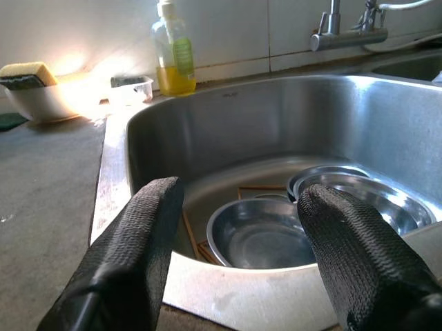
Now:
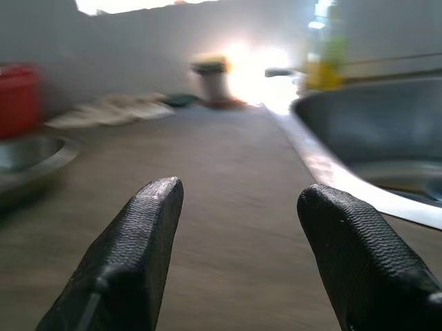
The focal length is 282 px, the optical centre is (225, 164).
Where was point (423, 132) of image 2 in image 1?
[283, 130]
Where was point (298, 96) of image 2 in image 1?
[147, 105]
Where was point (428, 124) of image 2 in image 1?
[286, 122]
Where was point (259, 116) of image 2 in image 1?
[87, 138]
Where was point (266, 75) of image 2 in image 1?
[113, 85]
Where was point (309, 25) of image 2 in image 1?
[153, 27]
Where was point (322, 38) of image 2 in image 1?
[165, 42]
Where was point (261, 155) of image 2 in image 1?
[46, 202]
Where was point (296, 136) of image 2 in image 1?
[108, 165]
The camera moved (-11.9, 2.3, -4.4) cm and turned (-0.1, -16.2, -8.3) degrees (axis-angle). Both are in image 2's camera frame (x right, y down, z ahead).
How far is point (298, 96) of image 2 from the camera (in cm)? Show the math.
In image 1: (147, 105)
Lens distortion: small
With the camera's turn undone = (147, 105) rotated by (0.1, 16.2, 8.3) degrees = (237, 102)
Shift in x = 237 - 298 = -61 px
Pixels from centre = 237 - 225 = 12 px
Depth = (focal length × move right - pixels from centre × move ahead) / shift = (282 × (-11.9) - 12 × (-4.4)) / (-61) = (-3355.8 - (-52.8)) / (-61) = -3303 / (-61) = 54.1 cm
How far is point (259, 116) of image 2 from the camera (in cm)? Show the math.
In image 1: (87, 138)
Lens distortion: small
With the camera's turn undone = (87, 138) rotated by (0.1, 16.2, 8.3) degrees = (180, 127)
Shift in x = 180 - 259 = -79 px
Pixels from centre = 180 - 225 = -45 px
Depth = (focal length × move right - pixels from centre × move ahead) / shift = (282 × (-11.9) - (-45) × (-4.4)) / (-79) = (-3355.8 - 198) / (-79) = -3553.8 / (-79) = 45.0 cm
